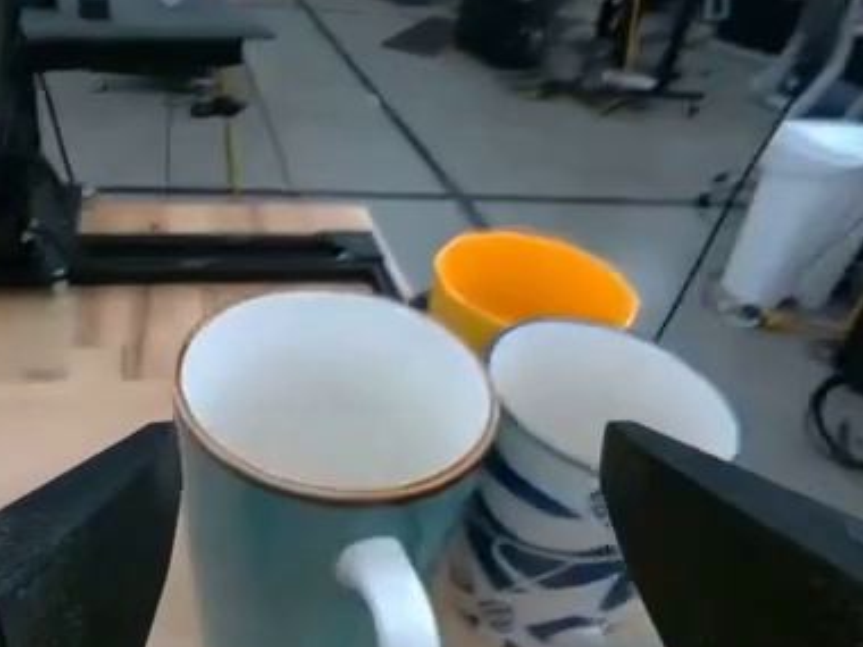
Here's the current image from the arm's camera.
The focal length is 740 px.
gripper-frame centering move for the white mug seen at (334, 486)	left 0.4 in / down 1.8 in
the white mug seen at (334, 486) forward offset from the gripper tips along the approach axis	2.4 in
